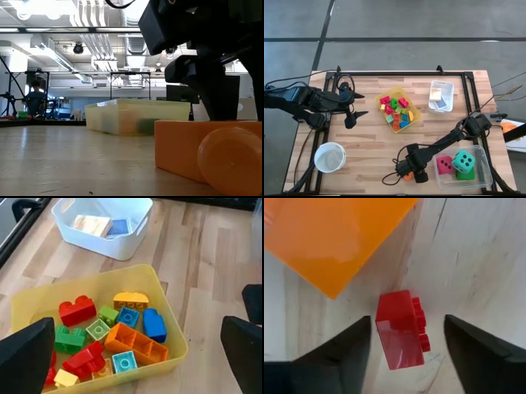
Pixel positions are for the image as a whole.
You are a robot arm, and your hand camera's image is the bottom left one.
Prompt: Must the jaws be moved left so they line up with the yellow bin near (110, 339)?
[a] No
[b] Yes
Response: [b]

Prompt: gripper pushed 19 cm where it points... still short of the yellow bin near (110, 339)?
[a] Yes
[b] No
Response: [a]

